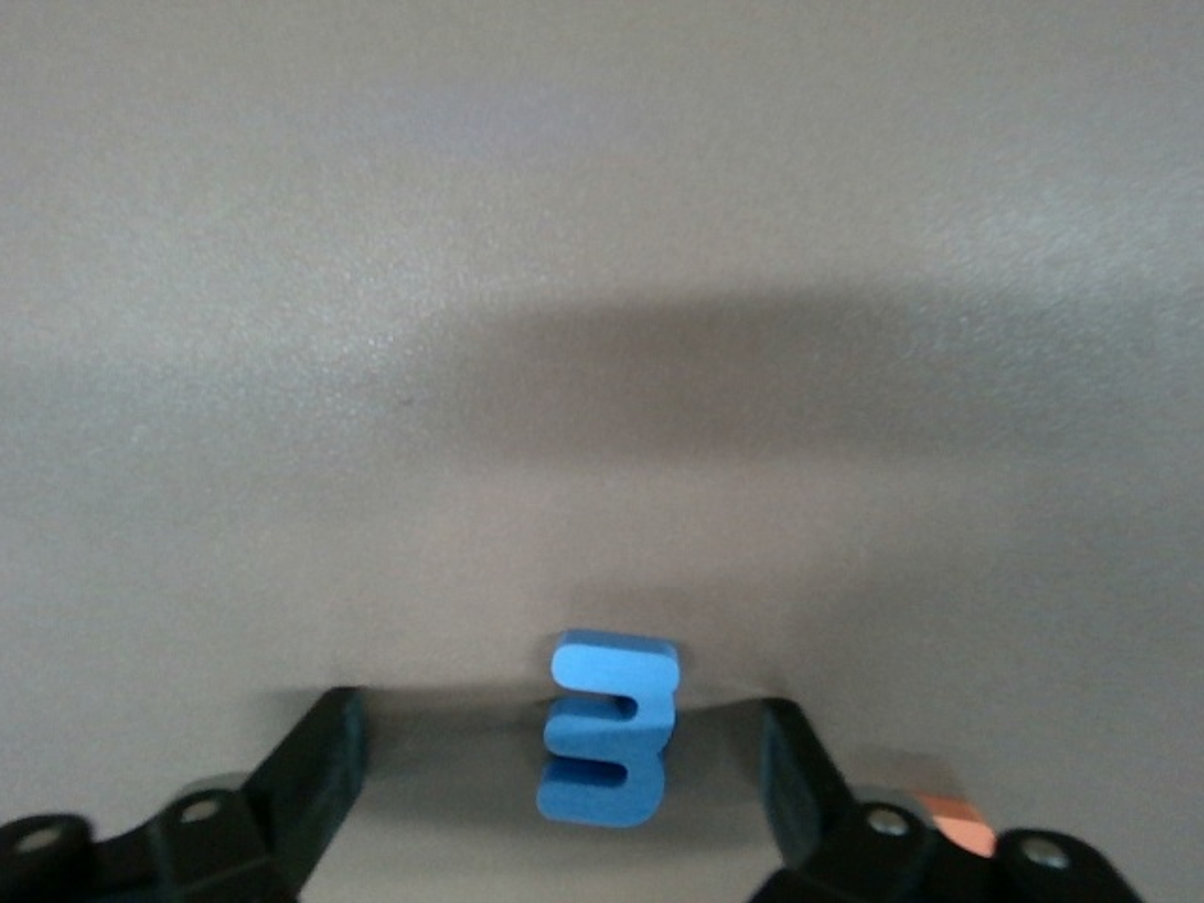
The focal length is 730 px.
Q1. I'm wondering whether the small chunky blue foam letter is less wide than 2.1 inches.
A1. Yes

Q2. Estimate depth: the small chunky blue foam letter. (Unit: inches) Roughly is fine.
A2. 6 inches

